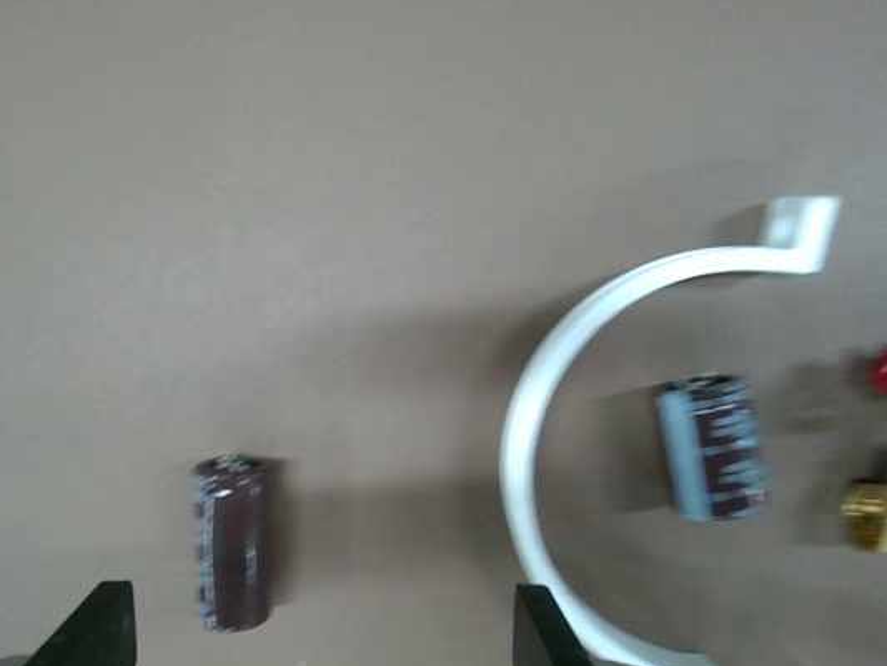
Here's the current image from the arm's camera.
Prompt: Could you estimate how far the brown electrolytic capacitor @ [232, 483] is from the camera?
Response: Approximately 9.6 inches.

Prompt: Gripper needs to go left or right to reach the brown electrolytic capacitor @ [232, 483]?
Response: Left.

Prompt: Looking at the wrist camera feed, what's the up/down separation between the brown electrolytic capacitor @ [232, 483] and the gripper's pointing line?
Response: Up by 0.6 inches.

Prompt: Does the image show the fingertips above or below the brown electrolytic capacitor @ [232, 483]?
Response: Below.

